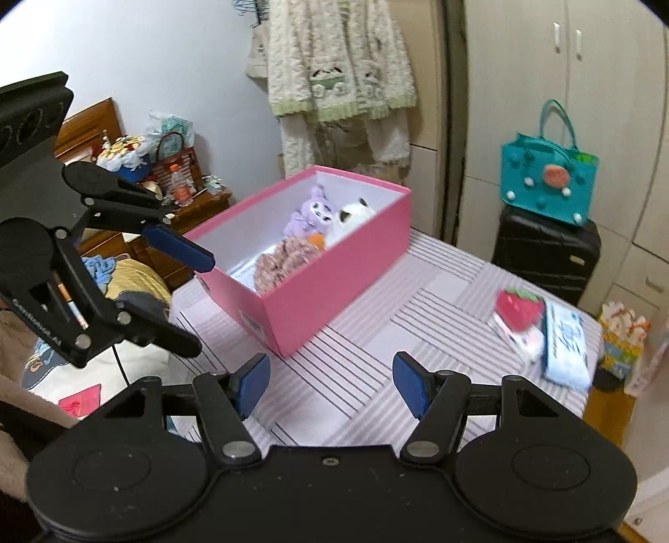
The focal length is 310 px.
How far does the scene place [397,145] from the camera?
46.59 inches

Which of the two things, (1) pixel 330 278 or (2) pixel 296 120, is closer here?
(1) pixel 330 278

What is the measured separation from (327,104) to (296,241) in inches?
26.41

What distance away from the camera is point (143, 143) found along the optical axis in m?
0.937

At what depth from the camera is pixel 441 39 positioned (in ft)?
2.710

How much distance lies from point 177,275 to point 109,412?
47.51 inches

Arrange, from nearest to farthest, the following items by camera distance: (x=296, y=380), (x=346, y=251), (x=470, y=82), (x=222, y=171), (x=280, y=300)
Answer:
(x=280, y=300), (x=296, y=380), (x=346, y=251), (x=470, y=82), (x=222, y=171)

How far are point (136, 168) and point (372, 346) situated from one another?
1.111 metres

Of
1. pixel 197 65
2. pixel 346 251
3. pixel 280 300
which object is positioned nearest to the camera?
pixel 280 300

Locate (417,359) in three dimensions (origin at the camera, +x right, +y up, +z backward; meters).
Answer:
(0.100, -0.082, -0.340)

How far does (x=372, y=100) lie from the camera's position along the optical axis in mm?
954

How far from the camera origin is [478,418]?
0.274 m

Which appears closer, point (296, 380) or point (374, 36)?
point (296, 380)

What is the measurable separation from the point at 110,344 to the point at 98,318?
0.016 metres

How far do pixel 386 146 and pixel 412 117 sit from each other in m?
0.173

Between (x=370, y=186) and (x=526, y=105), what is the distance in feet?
2.364

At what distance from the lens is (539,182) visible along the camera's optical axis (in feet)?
2.269

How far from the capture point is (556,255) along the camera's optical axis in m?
0.721

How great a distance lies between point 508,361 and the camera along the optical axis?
0.317 meters

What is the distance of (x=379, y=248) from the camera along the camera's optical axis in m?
0.418

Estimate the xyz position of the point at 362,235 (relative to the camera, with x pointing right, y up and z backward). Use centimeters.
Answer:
(3.9, 6.3, -37.1)

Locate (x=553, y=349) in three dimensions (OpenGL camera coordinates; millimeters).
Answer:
(257, -71, -285)

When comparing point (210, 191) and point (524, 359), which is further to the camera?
point (210, 191)
